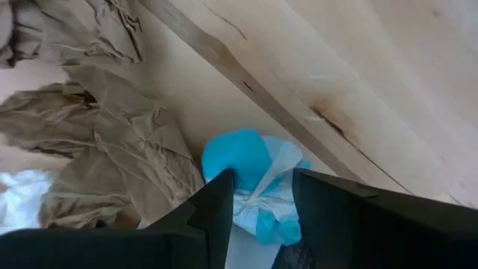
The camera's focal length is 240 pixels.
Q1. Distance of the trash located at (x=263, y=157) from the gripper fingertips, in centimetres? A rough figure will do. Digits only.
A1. 1

